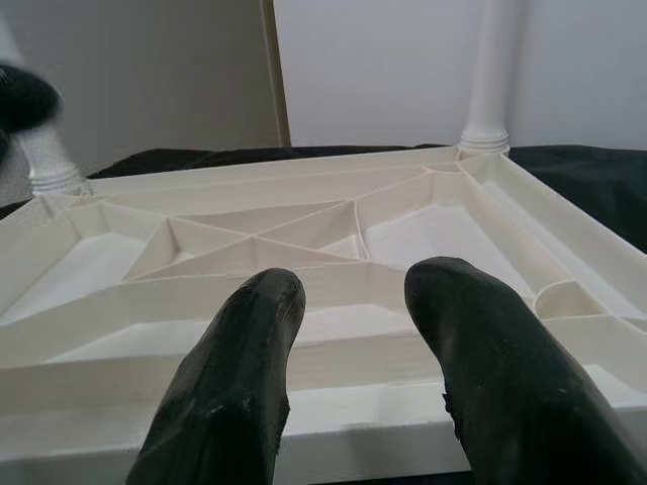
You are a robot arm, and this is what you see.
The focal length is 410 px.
What's the camera's distance to the spot at (294, 148)?
(a) 31.8 centimeters
(b) 142.1 centimeters
(c) 300.4 centimeters
(d) 67.2 centimeters
d
Which one is more in the foreground, the spot at (265, 334) or the spot at (294, 120)?
(a) the spot at (294, 120)
(b) the spot at (265, 334)
b
If I'm looking through this camera, how far away is the spot at (452, 210)?
(a) 38.3 centimeters
(b) 20.4 centimeters
(c) 71.7 centimeters
(d) 10.9 centimeters
a
